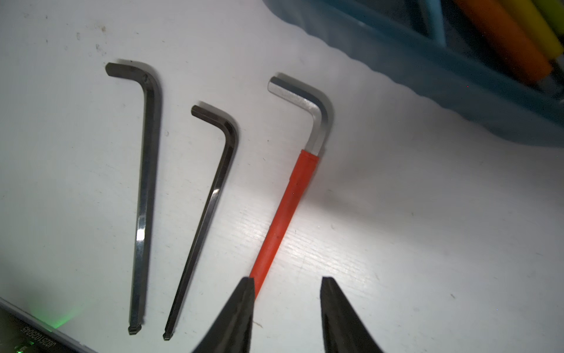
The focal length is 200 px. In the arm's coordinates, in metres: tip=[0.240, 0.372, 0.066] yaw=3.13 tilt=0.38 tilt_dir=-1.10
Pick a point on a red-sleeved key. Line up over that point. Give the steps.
Red-sleeved key: pixel (286, 207)
Where the gripper would land: (298, 234)
Gap right in the image ~ -0.007 m
Gap up in the image ~ 0.022 m
Image right, in the arm's axes = (cos(yaw), sin(yaw)) = (cos(3.13), sin(3.13)) = (-1.000, 0.012)
Image up, in the arm's axes = (-sin(yaw), cos(yaw)) = (-0.012, -1.000)
Move = gap right * image right + gap up * image up = -0.007 * (-1.000, 0.012) + 0.022 * (-0.012, -1.000) = (0.007, -0.022) m
Target = tip + move = (0.240, 0.372) + (0.007, -0.022) = (0.247, 0.350) m
Distance to move = sqrt(0.007**2 + (-0.022)**2) = 0.023 m
Lined up before moving (within 0.02 m)? 0.023 >= 0.02, so no
